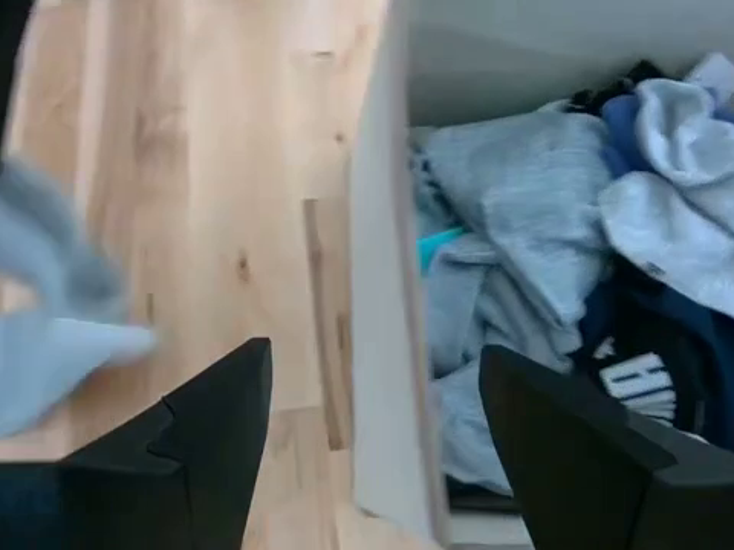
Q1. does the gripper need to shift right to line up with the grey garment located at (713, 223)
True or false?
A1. True.

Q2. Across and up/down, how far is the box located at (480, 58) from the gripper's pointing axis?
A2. The in-plane displacement from the gripper axis to the box located at (480, 58) amounts to 3.5 in right and 3.0 in up.

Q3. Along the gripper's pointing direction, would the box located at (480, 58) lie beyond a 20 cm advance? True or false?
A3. True.

